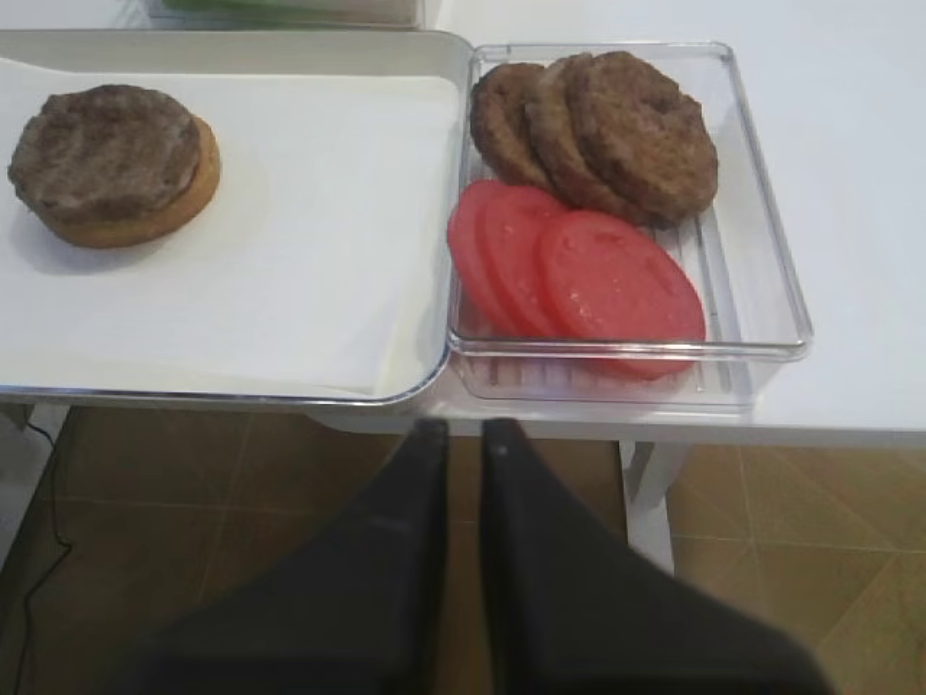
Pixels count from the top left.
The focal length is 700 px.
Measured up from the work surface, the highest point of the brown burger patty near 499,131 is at 59 millimeters.
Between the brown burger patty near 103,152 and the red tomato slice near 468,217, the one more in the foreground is the red tomato slice.
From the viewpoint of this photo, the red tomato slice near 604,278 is 299 millimeters away.
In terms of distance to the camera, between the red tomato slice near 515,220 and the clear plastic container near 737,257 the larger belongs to the clear plastic container.
